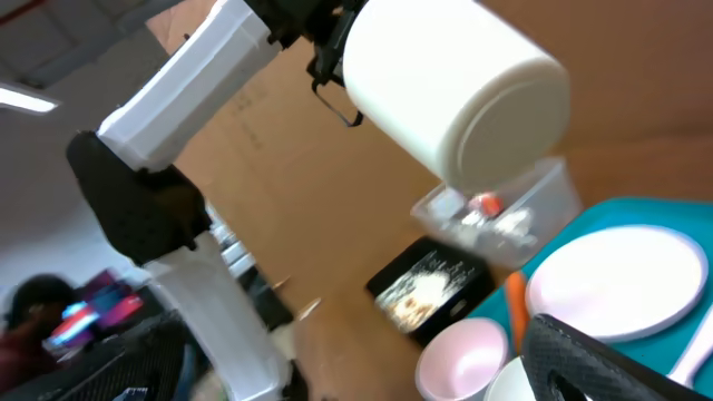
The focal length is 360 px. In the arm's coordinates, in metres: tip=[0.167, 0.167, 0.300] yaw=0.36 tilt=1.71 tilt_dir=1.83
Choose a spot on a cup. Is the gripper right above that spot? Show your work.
Cup: at (446, 94)
Where the gripper would land: below the picture
Gap right in the picture ≈ 0.063 m
Gap up in the picture ≈ 0.057 m
Picture right, in the arm's axes = (cos(yaw), sin(yaw)) = (cos(0.36), sin(0.36)) = (0.936, 0.352)
Picture up, in the arm's axes = (-sin(yaw), cos(yaw)) = (-0.352, 0.936)
Move = gap right × picture right + gap up × picture up = 0.063 × (0.936, 0.352) + 0.057 × (-0.352, 0.936) = (0.039, 0.076) m
New position = tip + move = (0.167, 0.167) + (0.039, 0.076) = (0.206, 0.243) m
Length of the move = √(0.039² + 0.076²) = 0.085 m
Lined up (within 0.02 m)? 0.085 ≥ 0.02, so no
